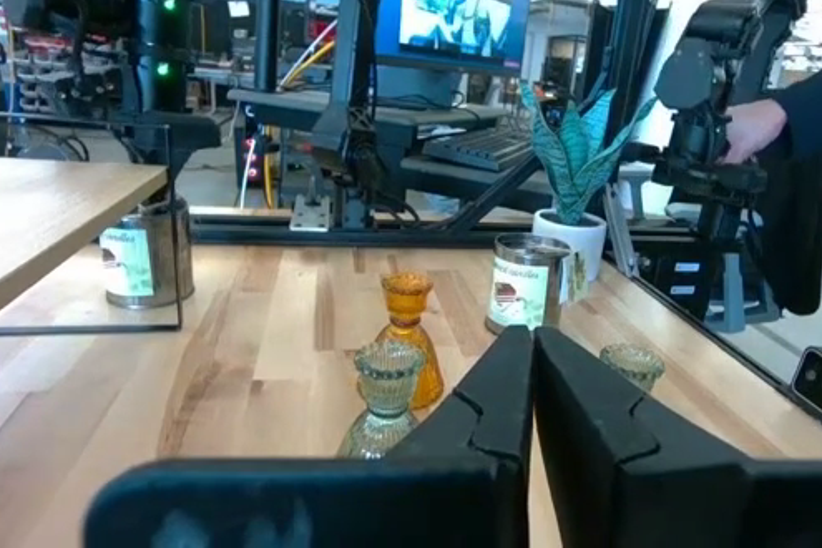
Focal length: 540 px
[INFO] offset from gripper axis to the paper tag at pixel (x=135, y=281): 301 millimeters left; 117 millimeters down.
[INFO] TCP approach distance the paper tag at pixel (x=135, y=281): 310 millimeters.
